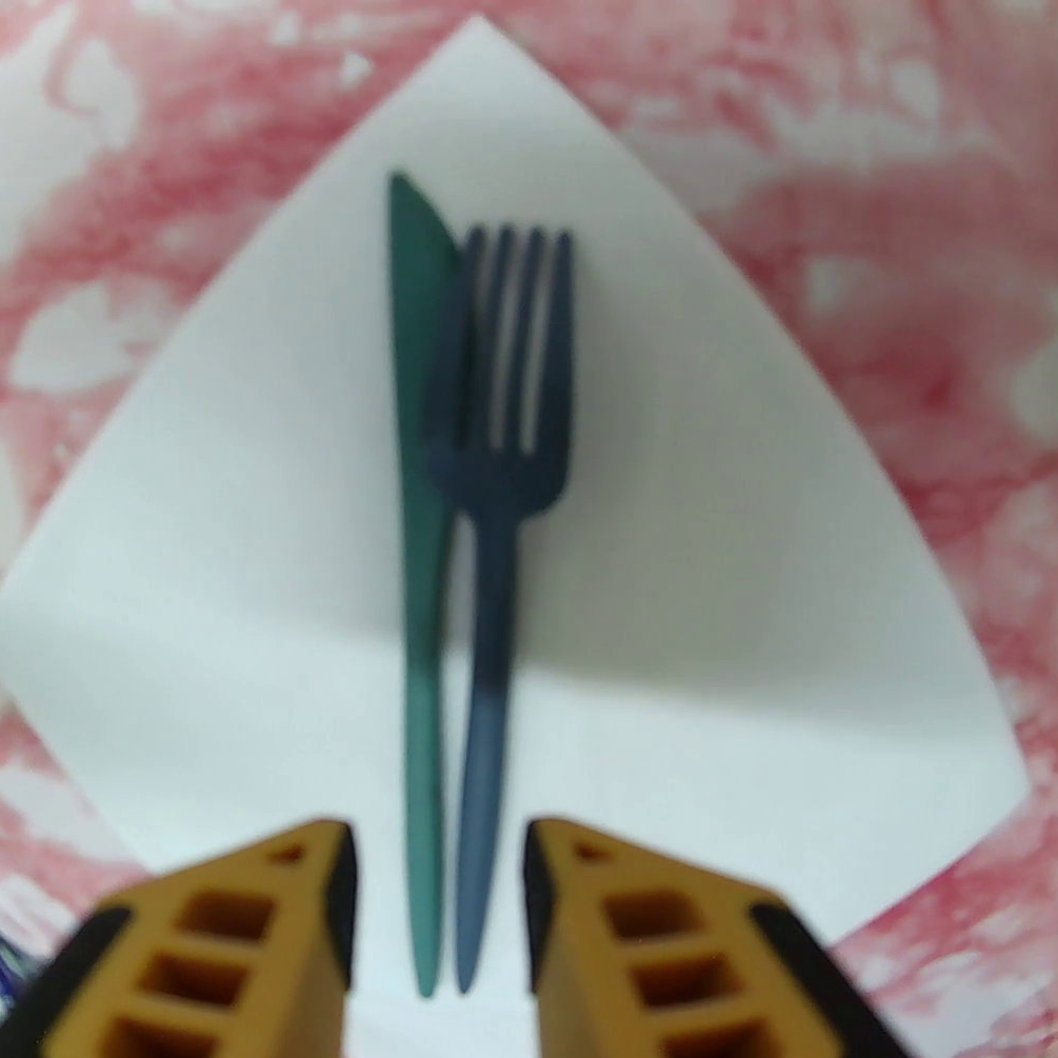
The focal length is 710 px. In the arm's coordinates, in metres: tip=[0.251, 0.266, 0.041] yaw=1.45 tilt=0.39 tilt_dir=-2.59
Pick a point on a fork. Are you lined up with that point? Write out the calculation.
Fork: at (493, 442)
Going straight down, the gripper lands at: (504, 735)
Offset right in the image ≈ -0.001 m
Offset up in the image ≈ 0.055 m
Image right, in the arm's axes = (cos(yaw), sin(yaw)) = (cos(1.45), sin(1.45)) = (0.121, 0.993)
Image up, in the arm's axes = (-sin(yaw), cos(yaw)) = (-0.993, 0.121)
Move = offset right × image right + offset up × image up = -0.001 × (0.121, 0.993) + 0.055 × (-0.993, 0.121) = (-0.055, 0.006) m
New position = tip + move = (0.251, 0.266) + (-0.055, 0.006) = (0.196, 0.272) m
Length of the move = √((-0.055)² + 0.006²) = 0.055 m
Lined up (within 0.02 m)? 0.055 ≥ 0.02, so no
